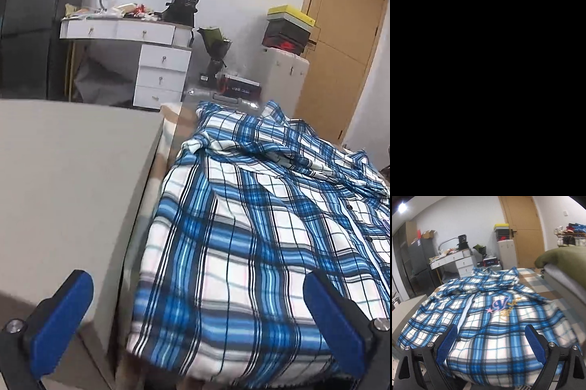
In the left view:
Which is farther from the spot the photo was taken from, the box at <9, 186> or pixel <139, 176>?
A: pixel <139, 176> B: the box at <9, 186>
A: pixel <139, 176>
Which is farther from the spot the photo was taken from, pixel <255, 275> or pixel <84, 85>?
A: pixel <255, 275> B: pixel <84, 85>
B: pixel <84, 85>
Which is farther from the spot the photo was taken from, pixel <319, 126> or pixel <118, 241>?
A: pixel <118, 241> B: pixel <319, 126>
B: pixel <319, 126>
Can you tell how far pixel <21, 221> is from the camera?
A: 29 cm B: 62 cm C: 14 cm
C: 14 cm
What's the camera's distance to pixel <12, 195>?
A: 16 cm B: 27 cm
A: 16 cm
